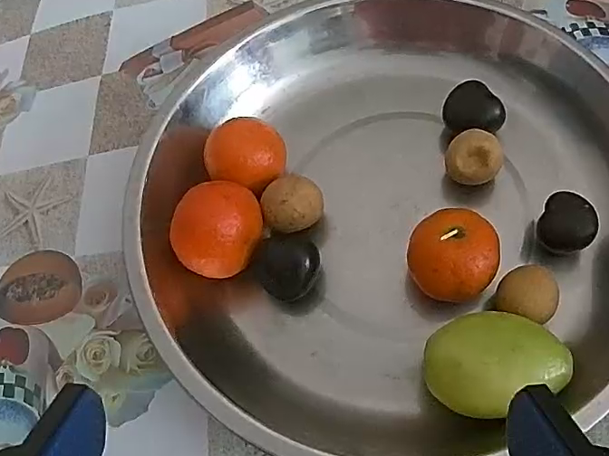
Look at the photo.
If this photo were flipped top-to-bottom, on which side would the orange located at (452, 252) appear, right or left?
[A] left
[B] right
B
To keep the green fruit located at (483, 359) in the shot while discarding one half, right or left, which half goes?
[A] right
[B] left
B
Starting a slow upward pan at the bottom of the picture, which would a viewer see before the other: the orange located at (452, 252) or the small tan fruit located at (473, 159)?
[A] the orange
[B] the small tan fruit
A
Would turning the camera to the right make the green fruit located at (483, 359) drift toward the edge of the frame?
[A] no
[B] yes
A
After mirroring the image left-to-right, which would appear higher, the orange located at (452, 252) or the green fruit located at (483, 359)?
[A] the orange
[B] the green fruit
A
